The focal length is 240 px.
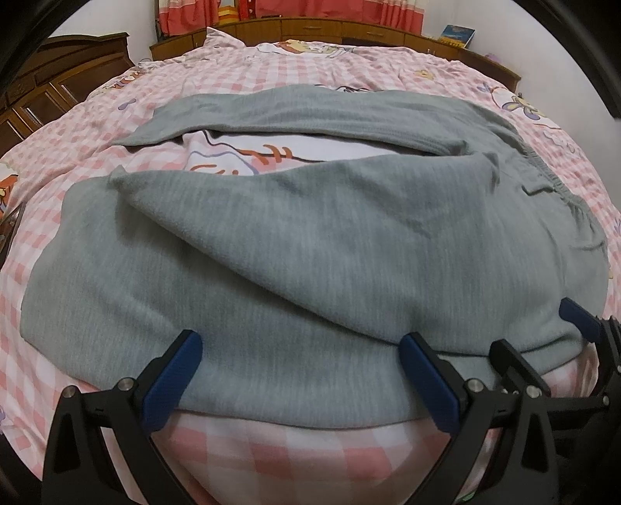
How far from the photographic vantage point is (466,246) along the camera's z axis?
101 mm

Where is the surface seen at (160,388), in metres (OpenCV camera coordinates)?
(-0.049, 0.043, 0.064)

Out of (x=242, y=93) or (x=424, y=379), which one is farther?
(x=242, y=93)

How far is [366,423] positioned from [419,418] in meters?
0.03

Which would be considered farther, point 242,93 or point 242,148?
point 242,93

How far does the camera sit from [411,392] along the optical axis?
88 millimetres

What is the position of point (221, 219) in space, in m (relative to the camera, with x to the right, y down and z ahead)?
(-0.034, -0.020, 0.099)

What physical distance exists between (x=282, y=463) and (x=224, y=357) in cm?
5.4

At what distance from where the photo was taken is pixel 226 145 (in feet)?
0.51

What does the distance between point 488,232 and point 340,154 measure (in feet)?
0.35

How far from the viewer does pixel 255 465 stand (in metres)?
0.07

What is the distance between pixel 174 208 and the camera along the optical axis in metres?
0.10

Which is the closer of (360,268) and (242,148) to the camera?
(360,268)

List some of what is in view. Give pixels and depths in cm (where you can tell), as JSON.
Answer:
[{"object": "dark wooden headboard", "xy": [58, 78]}, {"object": "pink checked bed cover", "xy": [271, 446], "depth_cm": 7.7}, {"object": "elastic waistband", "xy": [550, 171]}]

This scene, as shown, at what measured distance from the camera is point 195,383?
8.8cm

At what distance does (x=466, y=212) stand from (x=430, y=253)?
0.04 m

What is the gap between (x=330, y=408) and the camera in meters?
0.09

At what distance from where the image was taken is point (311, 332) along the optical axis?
9.6 cm
